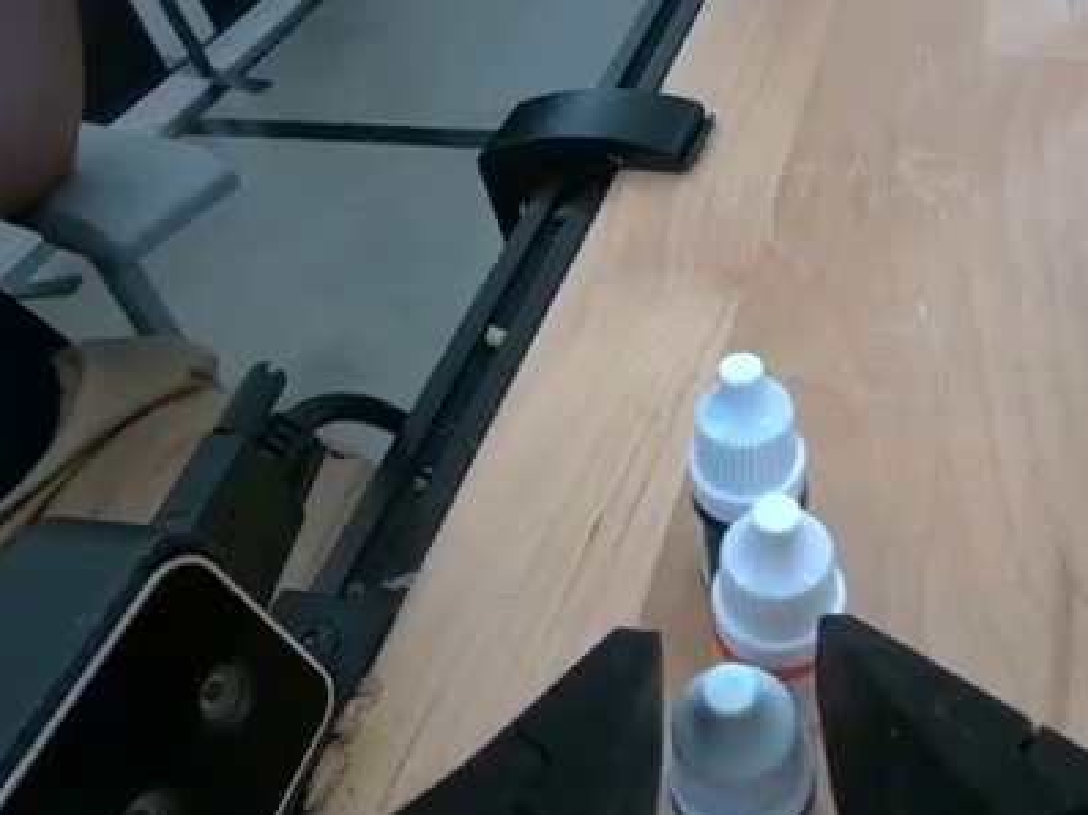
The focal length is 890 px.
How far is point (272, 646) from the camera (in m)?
0.127
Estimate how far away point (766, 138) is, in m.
0.241
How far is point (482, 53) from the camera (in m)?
2.132
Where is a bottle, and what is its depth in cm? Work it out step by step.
Location: (750, 455)
Endpoints: (690, 467), (805, 467)
Span in the image = 805 - 690 = 115 px
Actual span ~ 1.7 cm
Depth = focal length * actual span / span in the image = 890 * 1.7 / 115 = 13.2 cm
